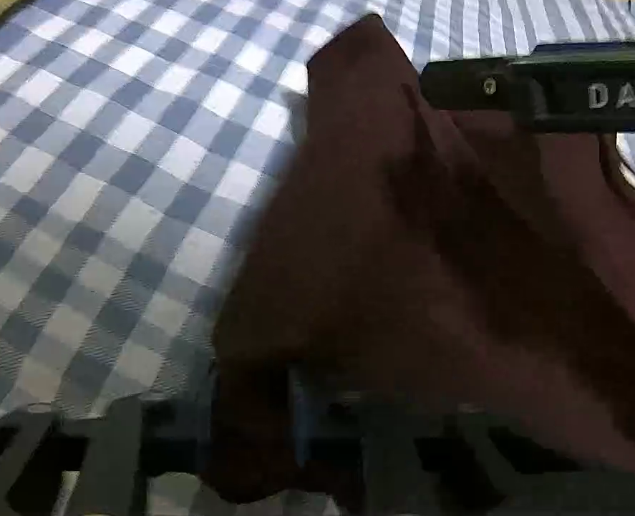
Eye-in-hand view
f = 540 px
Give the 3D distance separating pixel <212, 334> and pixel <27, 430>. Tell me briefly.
Close to 116 millimeters.
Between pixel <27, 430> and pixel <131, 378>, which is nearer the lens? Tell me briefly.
Pixel <27, 430>, by the look of it.
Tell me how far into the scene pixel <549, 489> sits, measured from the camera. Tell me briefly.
The camera is 69 millimeters from pixel <549, 489>.
